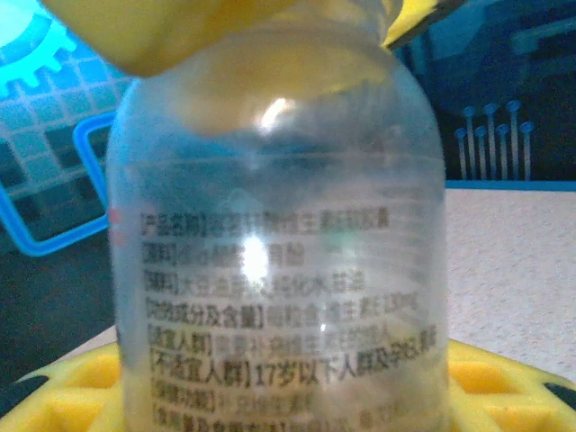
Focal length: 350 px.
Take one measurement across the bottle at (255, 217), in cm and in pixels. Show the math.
True size ≈ 5.5 cm
Endpoints: (110, 220), (442, 214)
Apparent size = sqrt((442 - 110)^2 + (220 - 214)^2) = 332 px
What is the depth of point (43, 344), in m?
0.474
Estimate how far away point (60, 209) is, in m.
0.481
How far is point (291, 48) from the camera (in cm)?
5.0
